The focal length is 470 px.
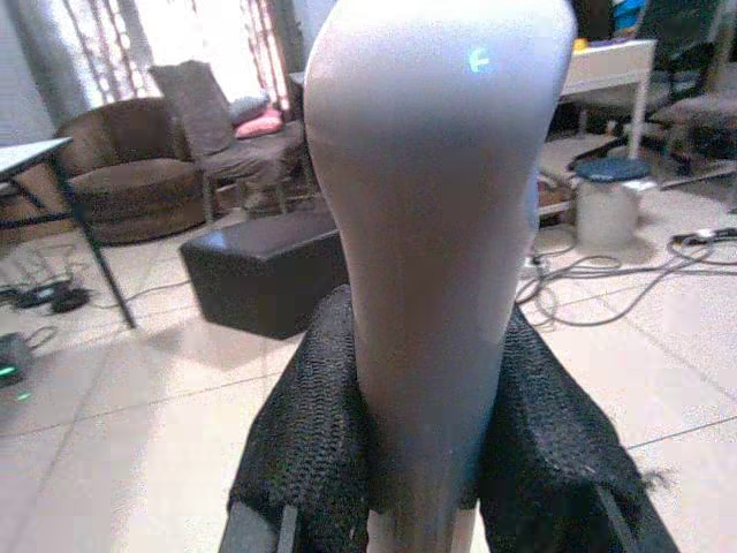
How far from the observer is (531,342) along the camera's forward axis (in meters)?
0.07

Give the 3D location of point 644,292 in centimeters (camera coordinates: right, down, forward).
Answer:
(80.5, 4.4, 138.1)

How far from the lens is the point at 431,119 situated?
0.06m

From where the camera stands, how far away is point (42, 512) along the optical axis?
971mm

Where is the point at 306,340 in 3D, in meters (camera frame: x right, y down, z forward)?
(-0.010, 0.010, 0.073)

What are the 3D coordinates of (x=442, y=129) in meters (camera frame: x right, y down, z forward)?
(0.009, -0.020, 0.062)

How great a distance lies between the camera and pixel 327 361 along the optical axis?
6.6 centimetres

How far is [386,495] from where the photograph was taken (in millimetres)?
70

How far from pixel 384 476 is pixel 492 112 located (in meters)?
0.05

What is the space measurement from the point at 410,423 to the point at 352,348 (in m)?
0.01

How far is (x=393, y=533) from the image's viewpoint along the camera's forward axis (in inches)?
2.98

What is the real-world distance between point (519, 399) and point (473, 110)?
0.128 ft

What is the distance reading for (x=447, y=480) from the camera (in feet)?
0.22

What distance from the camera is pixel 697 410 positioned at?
1.00 meters

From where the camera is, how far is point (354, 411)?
0.06 metres
